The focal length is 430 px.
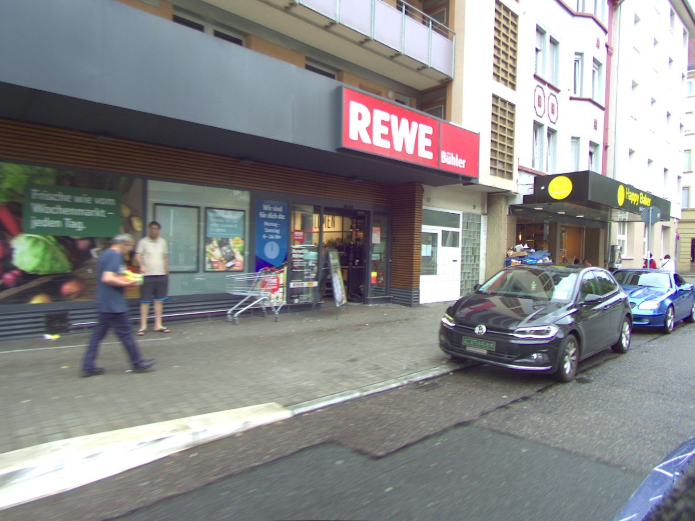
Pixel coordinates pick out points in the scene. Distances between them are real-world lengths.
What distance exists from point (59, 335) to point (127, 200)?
2.37 meters

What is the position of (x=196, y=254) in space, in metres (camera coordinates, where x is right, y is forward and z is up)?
(-2.91, 8.18, 0.12)

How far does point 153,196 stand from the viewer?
24.8 ft

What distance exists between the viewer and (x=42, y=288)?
6436 millimetres

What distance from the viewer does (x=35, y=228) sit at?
635 cm

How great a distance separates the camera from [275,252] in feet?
30.8

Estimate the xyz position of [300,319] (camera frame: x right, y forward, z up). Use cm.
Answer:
(-98, 886, -118)

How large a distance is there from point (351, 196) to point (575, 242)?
15311mm

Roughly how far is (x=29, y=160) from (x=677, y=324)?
12835mm

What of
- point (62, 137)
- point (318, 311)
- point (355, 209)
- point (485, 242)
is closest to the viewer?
point (62, 137)

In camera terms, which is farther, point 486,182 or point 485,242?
point 485,242

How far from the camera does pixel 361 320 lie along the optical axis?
9.16 m

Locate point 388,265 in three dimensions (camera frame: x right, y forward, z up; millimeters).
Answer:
(1107, 11964, -141)

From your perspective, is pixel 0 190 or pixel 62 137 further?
pixel 62 137

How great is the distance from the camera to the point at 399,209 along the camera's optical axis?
11723 mm

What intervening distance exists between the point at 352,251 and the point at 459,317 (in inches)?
253

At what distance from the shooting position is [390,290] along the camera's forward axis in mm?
11943

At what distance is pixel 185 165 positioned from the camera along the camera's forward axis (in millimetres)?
7852

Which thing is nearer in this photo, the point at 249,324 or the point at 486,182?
the point at 249,324

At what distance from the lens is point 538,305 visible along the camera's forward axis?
5.89 meters

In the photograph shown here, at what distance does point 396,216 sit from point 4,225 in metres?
8.63

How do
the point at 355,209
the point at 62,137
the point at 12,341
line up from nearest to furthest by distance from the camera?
1. the point at 12,341
2. the point at 62,137
3. the point at 355,209

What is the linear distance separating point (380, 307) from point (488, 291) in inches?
168
